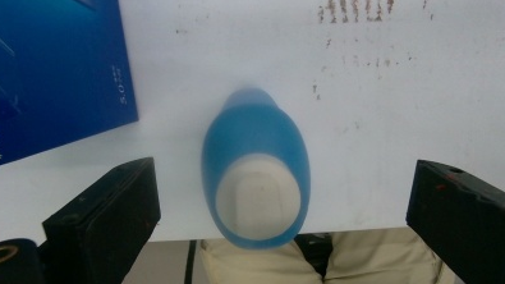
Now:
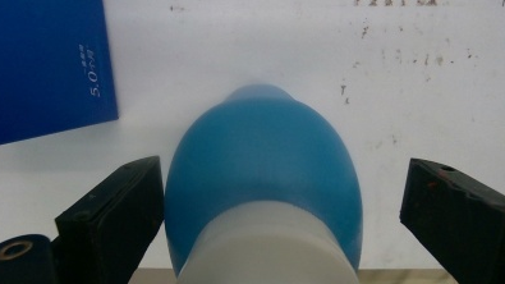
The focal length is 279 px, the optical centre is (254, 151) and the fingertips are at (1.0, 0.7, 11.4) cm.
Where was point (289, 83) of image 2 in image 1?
[272, 86]
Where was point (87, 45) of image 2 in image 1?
[117, 65]
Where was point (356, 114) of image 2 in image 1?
[326, 107]
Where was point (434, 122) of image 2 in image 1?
[387, 110]
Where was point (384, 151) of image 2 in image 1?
[349, 135]
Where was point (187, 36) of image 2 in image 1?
[190, 52]
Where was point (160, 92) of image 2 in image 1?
[171, 98]
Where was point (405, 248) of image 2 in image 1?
[373, 212]
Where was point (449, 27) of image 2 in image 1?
[392, 37]
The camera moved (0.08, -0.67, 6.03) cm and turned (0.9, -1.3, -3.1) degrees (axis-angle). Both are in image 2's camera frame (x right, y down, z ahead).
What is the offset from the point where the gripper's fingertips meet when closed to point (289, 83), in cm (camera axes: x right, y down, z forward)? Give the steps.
Match in image 1: (272, 86)
Lens distortion: small
Corrected for the turn = (272, 86) rotated by (-0.9, 1.3, 3.1) degrees = (282, 92)
Disparity in y = 92 - 83 = 9 px, too small to triangulate
Depth by eye: about 21.5 cm
Right of the camera = (x - centre x) * depth / focal length = (289 - 254) * 21.5 / 279 = 2.7 cm
Down from the camera = (y - centre y) * depth / focal length = (83 - 151) * 21.5 / 279 = -5.2 cm
Offset = (right, down, depth) - fingertips = (2.7, -5.2, 21.5) - (1.0, 0.7, 11.4) = (1.7, -5.9, 10.1) cm
Between the fingers? no
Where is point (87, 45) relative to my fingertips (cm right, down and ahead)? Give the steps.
Match in image 1: (117, 65)
Lens distortion: small
Corrected for the turn = (117, 65) rotated by (-0.9, 1.3, 3.1) degrees = (130, 64)
Disparity in x = 130 - 87 = 43 px
Pixels from centre = 130 - 254 = -124 px
Depth = (focal length * move right - pixels from centre * move ahead) / disparity = (279 * 0.08 - (-124) * 6.03) / 43 = (22.32 - (-747.72)) / 43 = 770.04 / 43 = 17.9 cm
Right of the camera = (x - centre x) * depth / focal length = (87 - 254) * 17.9 / 279 = -10.7 cm
Down from the camera = (y - centre y) * depth / focal length = (45 - 151) * 17.9 / 279 = -6.8 cm
Offset = (right, down, depth) - fingertips = (-10.7, -6.8, 17.9) - (1.0, 0.7, 11.4) = (-11.7, -7.5, 6.5) cm
Between the fingers? no
